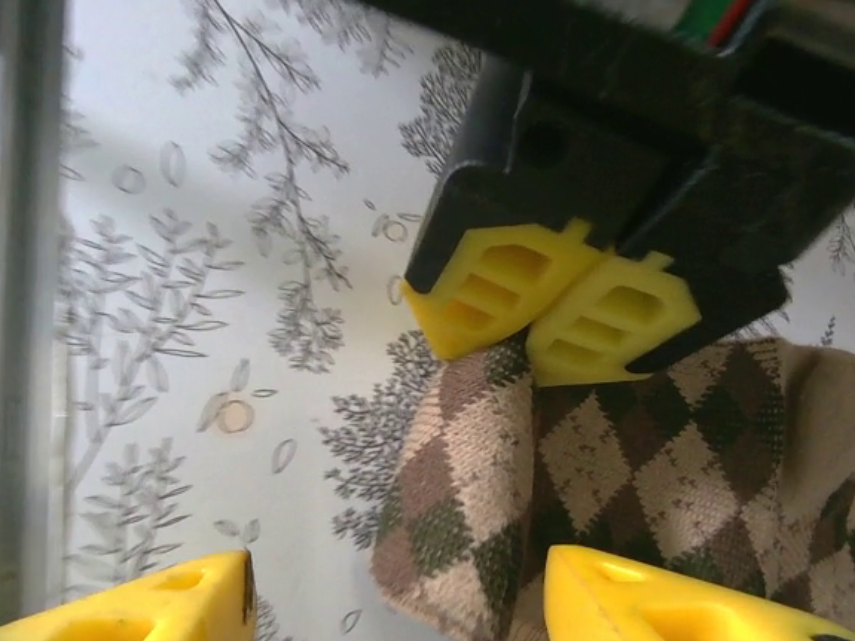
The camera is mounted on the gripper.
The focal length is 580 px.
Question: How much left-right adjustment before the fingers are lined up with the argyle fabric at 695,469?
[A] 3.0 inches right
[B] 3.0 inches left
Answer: A

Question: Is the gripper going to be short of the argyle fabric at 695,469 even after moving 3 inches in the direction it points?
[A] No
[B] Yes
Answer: A

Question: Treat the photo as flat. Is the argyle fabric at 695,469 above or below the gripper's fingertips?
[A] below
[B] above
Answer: B

